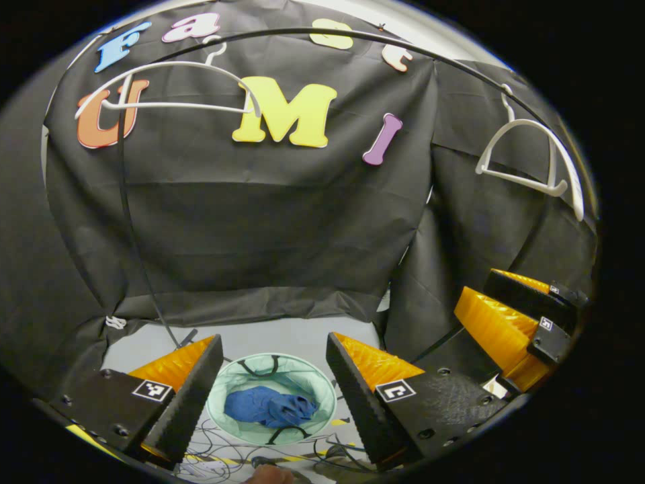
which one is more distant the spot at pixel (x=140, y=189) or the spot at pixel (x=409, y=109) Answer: The spot at pixel (x=409, y=109)
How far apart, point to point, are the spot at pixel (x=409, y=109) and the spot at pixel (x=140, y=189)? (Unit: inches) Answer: About 42.8 inches
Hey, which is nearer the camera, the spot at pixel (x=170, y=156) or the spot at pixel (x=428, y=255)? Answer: The spot at pixel (x=170, y=156)
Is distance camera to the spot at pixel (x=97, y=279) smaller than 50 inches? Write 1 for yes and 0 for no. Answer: 1
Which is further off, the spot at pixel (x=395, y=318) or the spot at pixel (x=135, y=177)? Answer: The spot at pixel (x=395, y=318)
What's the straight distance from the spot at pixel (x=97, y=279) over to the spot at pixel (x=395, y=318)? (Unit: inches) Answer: About 64.2 inches
